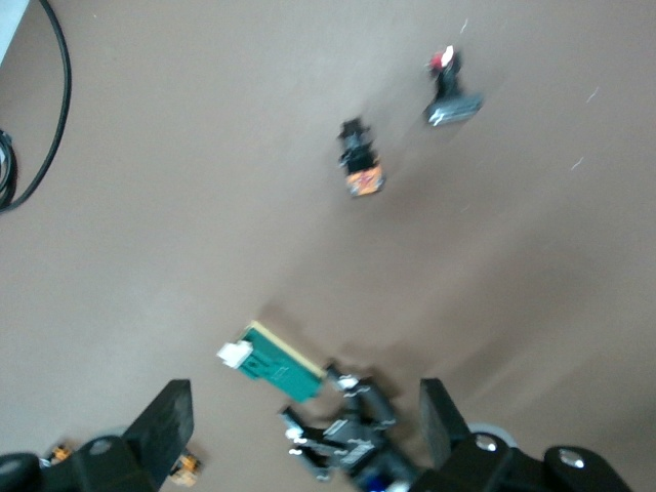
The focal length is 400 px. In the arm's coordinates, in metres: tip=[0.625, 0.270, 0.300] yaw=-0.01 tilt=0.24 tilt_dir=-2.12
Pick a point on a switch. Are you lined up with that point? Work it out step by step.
Switch: pixel (272, 362)
Where the gripper would land: (351, 215)
Error right in the image ≈ -0.093 m
Error up in the image ≈ -0.176 m
Image right, in the arm's axes = (cos(yaw), sin(yaw)) = (cos(-0.01), sin(-0.01)) = (1.000, -0.010)
Image up, in the arm's axes = (-sin(yaw), cos(yaw)) = (0.010, 1.000)
Move = error right × image right + error up × image up = -0.093 × (1.000, -0.010) + (-0.176) × (0.010, 1.000) = (-0.095, -0.175) m
Goal = tip + move = (0.625, 0.270) + (-0.095, -0.175) = (0.530, 0.095) m
Distance to move = √((-0.095)² + (-0.175)²) = 0.199 m
Lined up (within 0.02 m)? 0.199 ≥ 0.02, so no
